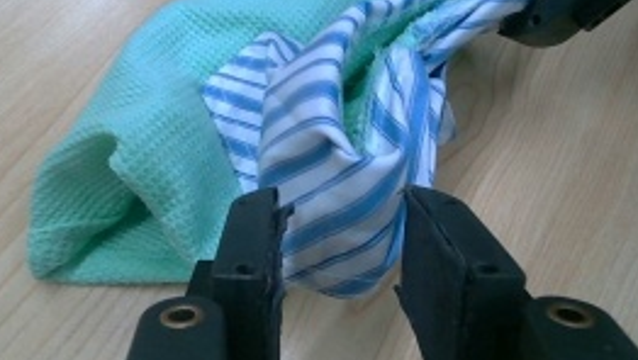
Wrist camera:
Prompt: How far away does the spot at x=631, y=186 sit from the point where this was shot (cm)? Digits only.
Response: 18.8

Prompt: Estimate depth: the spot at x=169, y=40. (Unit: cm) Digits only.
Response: 18.7

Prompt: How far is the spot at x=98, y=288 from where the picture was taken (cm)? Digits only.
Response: 16.4

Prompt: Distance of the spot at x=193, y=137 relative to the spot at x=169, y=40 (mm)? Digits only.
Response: 51

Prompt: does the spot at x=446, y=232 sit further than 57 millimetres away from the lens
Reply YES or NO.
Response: YES

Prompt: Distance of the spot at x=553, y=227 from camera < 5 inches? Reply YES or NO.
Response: NO

